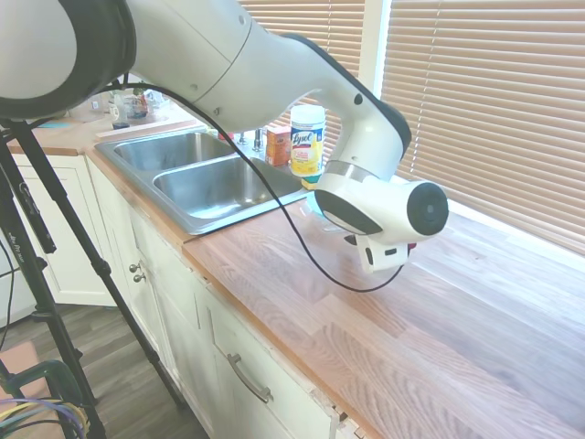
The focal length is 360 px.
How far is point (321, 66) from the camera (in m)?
0.41
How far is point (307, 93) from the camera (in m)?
0.40
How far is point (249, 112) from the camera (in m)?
0.35
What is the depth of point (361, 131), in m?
0.50
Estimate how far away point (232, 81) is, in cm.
32.4
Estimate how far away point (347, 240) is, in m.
0.78
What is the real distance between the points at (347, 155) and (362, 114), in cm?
5.6
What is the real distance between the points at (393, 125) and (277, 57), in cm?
21.9
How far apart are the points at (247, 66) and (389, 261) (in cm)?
40.1
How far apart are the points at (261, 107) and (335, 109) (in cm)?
16.8
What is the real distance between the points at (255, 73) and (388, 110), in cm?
23.5
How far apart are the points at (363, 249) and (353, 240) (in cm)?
7.1
